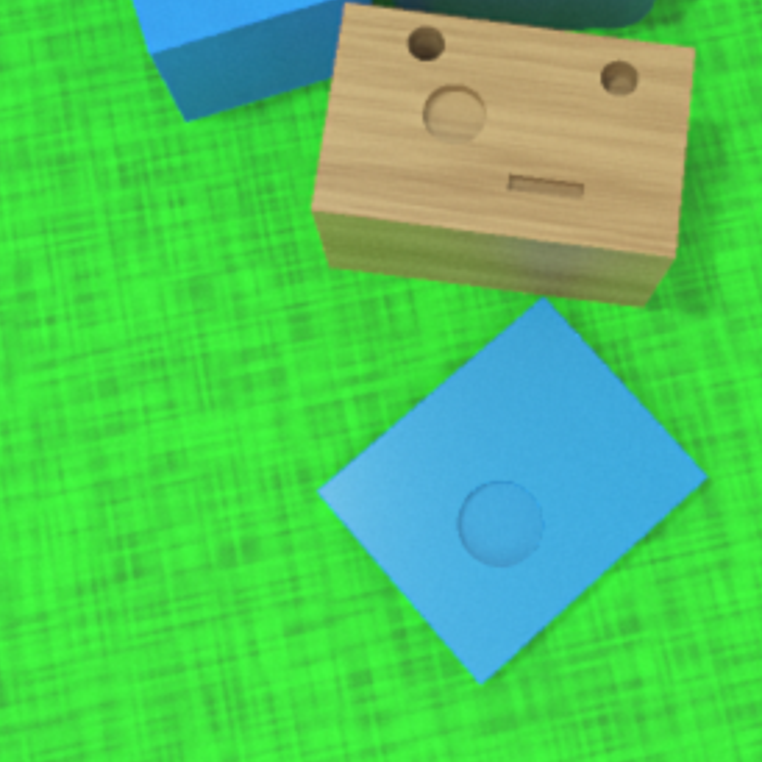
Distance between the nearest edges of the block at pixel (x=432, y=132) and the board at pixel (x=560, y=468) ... 0.4 cm
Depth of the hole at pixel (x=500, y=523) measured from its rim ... 0.5 cm
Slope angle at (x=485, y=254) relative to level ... 90 degrees
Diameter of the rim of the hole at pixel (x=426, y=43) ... 1.4 cm
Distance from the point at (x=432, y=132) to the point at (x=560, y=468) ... 13.9 cm
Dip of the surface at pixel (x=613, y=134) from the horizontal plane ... 0 degrees
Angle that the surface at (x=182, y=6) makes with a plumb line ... 90 degrees
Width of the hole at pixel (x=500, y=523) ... 3.3 cm
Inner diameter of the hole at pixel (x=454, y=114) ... 2.3 cm
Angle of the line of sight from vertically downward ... 10 degrees
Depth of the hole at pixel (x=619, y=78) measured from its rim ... 1.4 cm
